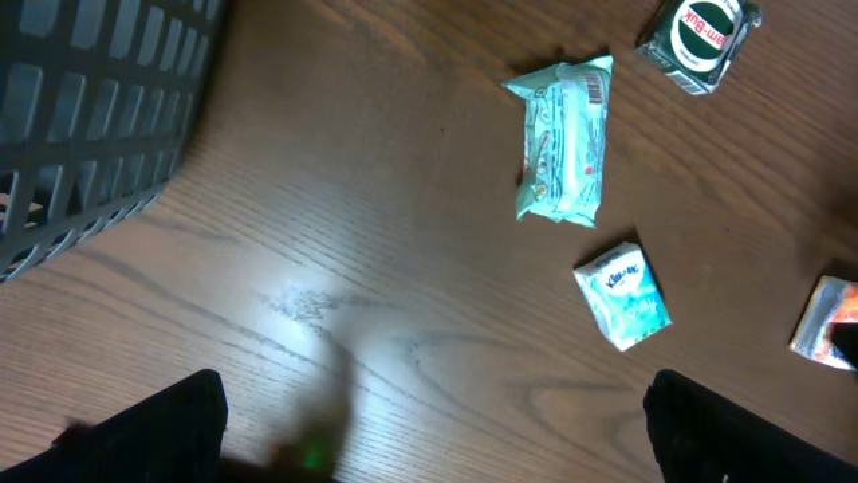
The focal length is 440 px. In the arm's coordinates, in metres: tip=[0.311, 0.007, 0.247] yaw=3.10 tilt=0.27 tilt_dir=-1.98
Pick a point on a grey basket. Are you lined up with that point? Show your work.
Grey basket: pixel (105, 59)
Going straight down, the gripper lands at: (399, 220)
Error right in the picture ≈ -0.119 m
Error up in the picture ≈ 0.087 m
Picture right, in the arm's axes = (cos(yaw), sin(yaw)) = (cos(3.10), sin(3.10)) = (-0.999, 0.042)
Picture up, in the arm's axes = (-sin(yaw), cos(yaw)) = (-0.042, -0.999)
Move = error right × picture right + error up × picture up = -0.119 × (-0.999, 0.042) + 0.087 × (-0.042, -0.999) = (0.115, -0.092) m
Goal = tip + move = (0.311, 0.007) + (0.115, -0.092) = (0.426, -0.085) m
Distance to move = √(0.115² + (-0.092)²) = 0.147 m
Lined up (within 0.02 m)? 0.147 ≥ 0.02, so no
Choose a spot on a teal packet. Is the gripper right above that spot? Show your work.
Teal packet: pixel (565, 91)
Going straight down, the gripper lands at: (399, 220)
Error right in the picture ≈ 0.113 m
Error up in the picture ≈ 0.095 m
Picture right, in the arm's axes = (cos(yaw), sin(yaw)) = (cos(3.10), sin(3.10)) = (-0.999, 0.042)
Picture up, in the arm's axes = (-sin(yaw), cos(yaw)) = (-0.042, -0.999)
Move = error right × picture right + error up × picture up = 0.113 × (-0.999, 0.042) + 0.095 × (-0.042, -0.999) = (-0.117, -0.090) m
Goal = tip + move = (0.311, 0.007) + (-0.117, -0.090) = (0.194, -0.083) m
Distance to move = √((-0.117)² + (-0.090)²) = 0.148 m
Lined up (within 0.02 m)? 0.148 ≥ 0.02, so no
